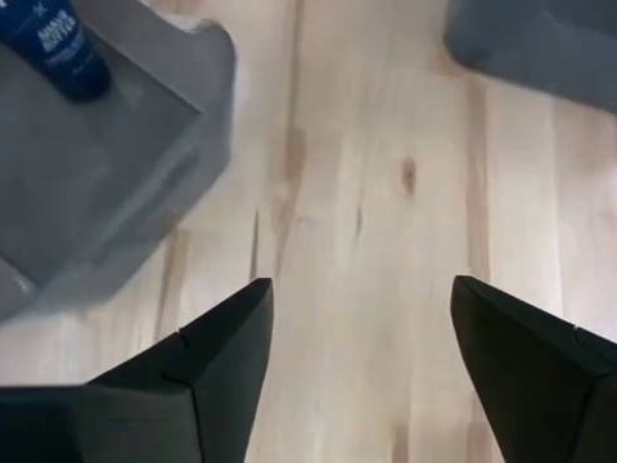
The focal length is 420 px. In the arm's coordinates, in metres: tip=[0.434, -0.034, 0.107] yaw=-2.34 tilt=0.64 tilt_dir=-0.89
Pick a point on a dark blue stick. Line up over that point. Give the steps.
Dark blue stick: at (58, 45)
Where the gripper would land: (333, 322)
Gap right in the image ≈ -0.127 m
Gap up in the image ≈ 0.115 m
Image right, in the arm's axes = (cos(yaw), sin(yaw)) = (cos(-2.34), sin(-2.34)) = (-0.696, -0.718)
Image up, in the arm's axes = (-sin(yaw), cos(yaw)) = (0.718, -0.696)
Move = gap right × image right + gap up × image up = -0.127 × (-0.696, -0.718) + 0.115 × (0.718, -0.696) = (0.171, 0.011) m
New position = tip + move = (0.434, -0.034) + (0.171, 0.011) = (0.605, -0.023) m
Distance to move = √(0.171² + 0.011²) = 0.171 m
Already lined up (within 0.02 m)? 0.171 ≥ 0.02, so no
